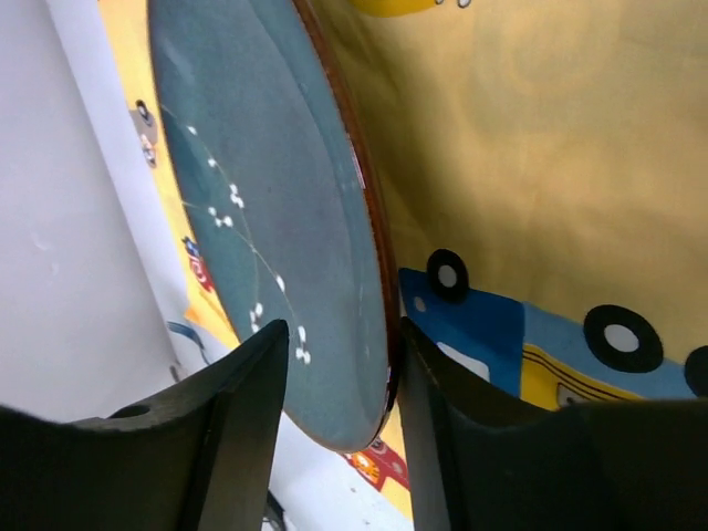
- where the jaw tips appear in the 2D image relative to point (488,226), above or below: below
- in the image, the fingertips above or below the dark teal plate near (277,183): below
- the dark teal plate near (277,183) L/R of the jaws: left
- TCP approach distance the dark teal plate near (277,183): 2.6 inches
